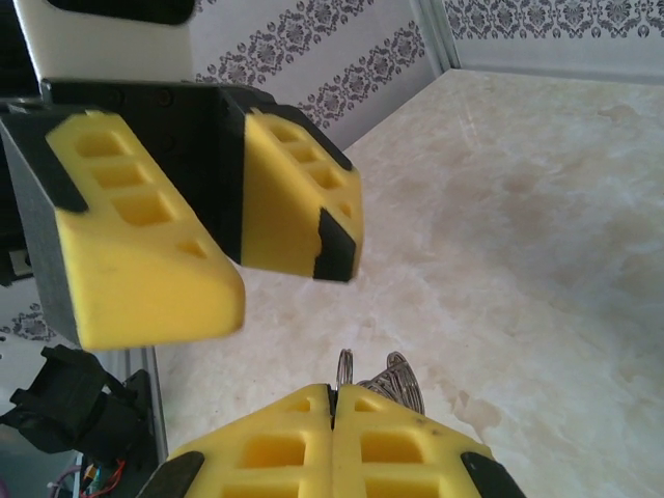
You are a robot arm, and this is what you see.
What's the camera's distance to the spot at (x=233, y=76)?
A: 56.8 inches B: 26.2 inches
Answer: B
Please report the distance between the lens and the spot at (x=490, y=139).
A: 22.0 inches B: 48.4 inches
Answer: A
How much farther than the spot at (x=66, y=218) is the spot at (x=647, y=476) from the camera?
A: 11.4 inches B: 6.7 inches
Answer: B
If I'm looking through this camera, how far away is the spot at (x=270, y=387)?
A: 17.4 inches B: 5.3 inches C: 31.6 inches D: 9.6 inches
Answer: A
Could you estimate how far the spot at (x=217, y=316) is from the camera?
A: 1.6 inches B: 0.4 inches C: 0.8 inches D: 3.4 inches
Answer: D
Work out how far the spot at (x=115, y=418) is from the camera's viewpoint.
A: 17.8 inches B: 9.1 inches
Answer: A
